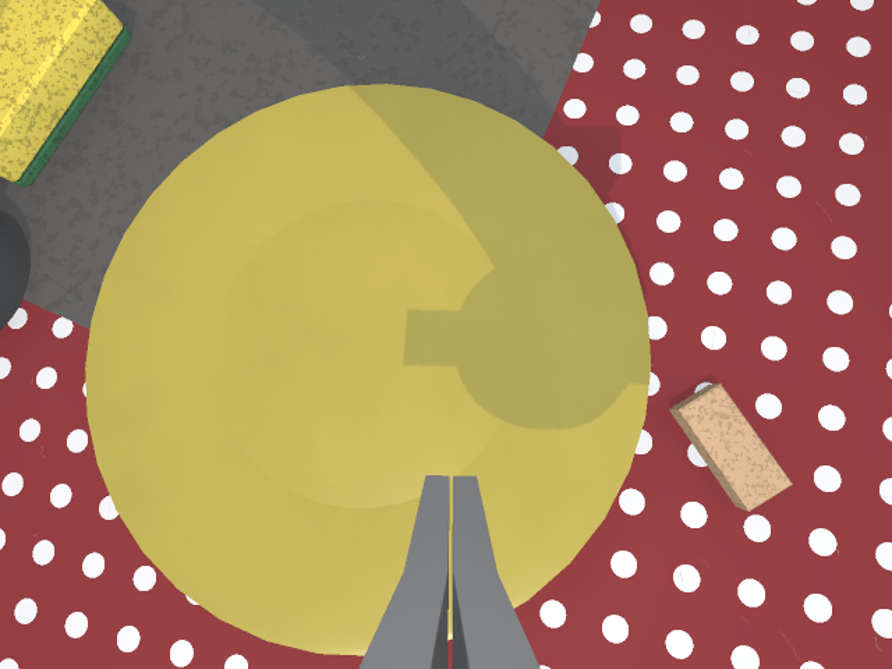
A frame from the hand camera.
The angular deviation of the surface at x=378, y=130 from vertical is 78°.
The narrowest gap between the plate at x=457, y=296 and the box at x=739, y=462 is 17 mm.
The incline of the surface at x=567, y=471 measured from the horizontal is 12°.
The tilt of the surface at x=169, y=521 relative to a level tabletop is 12°.
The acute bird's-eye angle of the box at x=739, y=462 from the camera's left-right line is 59°.
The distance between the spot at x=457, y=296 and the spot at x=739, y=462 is 146 mm.
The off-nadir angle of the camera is 10°.
